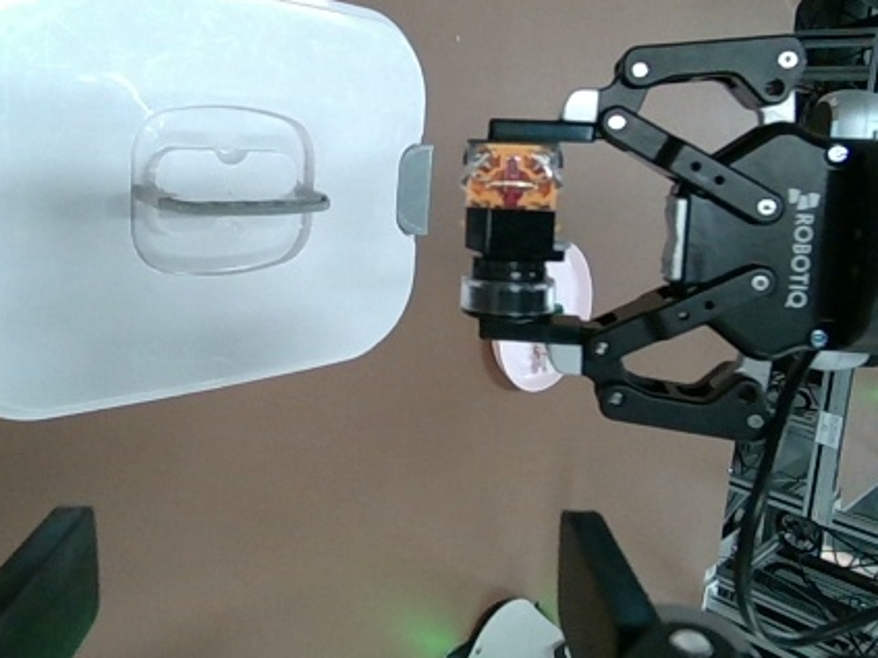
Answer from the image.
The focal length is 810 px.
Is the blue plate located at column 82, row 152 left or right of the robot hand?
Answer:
not found
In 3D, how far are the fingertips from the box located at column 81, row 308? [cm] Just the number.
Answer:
29.7
